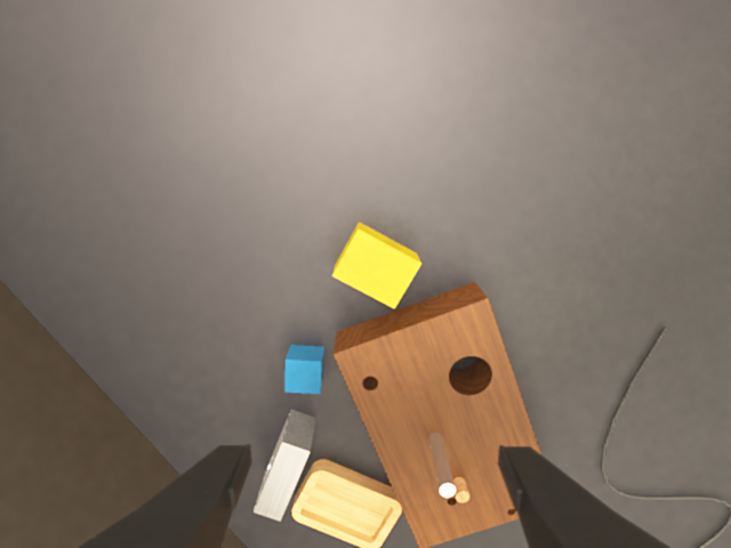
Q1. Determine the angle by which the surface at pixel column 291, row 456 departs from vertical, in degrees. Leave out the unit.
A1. 90

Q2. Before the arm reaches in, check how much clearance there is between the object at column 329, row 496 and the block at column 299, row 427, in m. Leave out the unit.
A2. 0.01

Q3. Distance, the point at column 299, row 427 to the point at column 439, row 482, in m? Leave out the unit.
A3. 0.12

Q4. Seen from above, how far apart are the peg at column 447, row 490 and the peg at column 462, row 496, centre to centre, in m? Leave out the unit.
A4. 0.04

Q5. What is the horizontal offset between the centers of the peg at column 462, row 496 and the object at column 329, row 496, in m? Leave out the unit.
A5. 0.10

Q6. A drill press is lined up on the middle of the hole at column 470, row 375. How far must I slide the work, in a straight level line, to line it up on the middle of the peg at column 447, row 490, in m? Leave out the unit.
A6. 0.06

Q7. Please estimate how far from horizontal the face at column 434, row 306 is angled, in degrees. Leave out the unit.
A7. 90

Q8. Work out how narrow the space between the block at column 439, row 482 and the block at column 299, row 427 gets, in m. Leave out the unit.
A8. 0.04

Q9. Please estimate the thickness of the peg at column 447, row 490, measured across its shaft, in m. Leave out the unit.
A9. 0.01

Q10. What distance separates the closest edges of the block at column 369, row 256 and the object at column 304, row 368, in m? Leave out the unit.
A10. 0.06

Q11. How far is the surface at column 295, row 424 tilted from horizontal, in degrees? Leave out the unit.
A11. 90

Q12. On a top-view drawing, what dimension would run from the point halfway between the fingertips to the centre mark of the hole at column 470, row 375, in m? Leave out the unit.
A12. 0.10

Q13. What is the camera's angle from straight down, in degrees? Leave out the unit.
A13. 15

